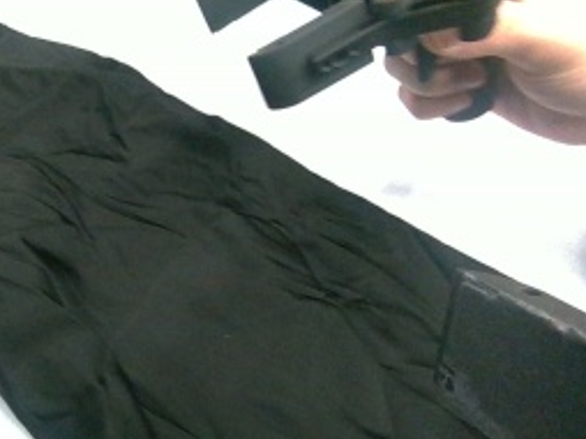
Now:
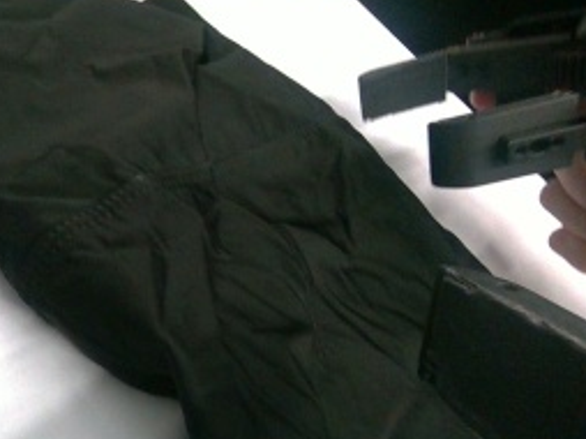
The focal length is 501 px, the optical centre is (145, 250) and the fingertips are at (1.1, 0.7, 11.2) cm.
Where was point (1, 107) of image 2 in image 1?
out of view
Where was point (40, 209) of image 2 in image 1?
out of view
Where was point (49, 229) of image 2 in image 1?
out of view
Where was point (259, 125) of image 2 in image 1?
[26, 88]
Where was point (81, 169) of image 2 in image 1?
out of view
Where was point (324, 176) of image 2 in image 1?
[92, 110]
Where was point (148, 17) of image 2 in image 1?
out of view
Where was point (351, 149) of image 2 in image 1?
[109, 81]
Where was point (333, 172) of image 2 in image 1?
[98, 104]
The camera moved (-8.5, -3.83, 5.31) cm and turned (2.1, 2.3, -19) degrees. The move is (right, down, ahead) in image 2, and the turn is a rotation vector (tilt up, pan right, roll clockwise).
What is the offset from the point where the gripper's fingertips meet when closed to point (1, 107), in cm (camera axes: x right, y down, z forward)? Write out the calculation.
Same point in image 1: out of view, so can't triangulate
Estimated depth ≈ 15.5 cm
Right of the camera = (x − centre x) × depth / focal length = (1 − 145) × 15.5 / 501 = -4.5 cm
Down from the camera = (y − centre y) × depth / focal length = (107 − 250) × 15.5 / 501 = -4.4 cm
Offset = (right, down, depth) − fingertips = (-4.5, -4.4, 15.5) − (1.1, 0.7, 11.2) = (-5.6, -5.1, 4.3) cm
Is that point where the fingertips would close? no
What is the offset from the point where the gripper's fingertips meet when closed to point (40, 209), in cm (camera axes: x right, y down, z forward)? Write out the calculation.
Same point in image 1: out of view, so can't triangulate
Estimated depth ≈ 12.4 cm
Right of the camera = (x − centre x) × depth / focal length = (40 − 145) × 12.4 / 501 = -2.6 cm
Down from the camera = (y − centre y) × depth / focal length = (209 − 250) × 12.4 / 501 = -1.0 cm
Offset = (right, down, depth) − fingertips = (-2.6, -1.0, 12.4) − (1.1, 0.7, 11.2) = (-3.7, -1.7, 1.2) cm
Is that point where the fingertips would close? no
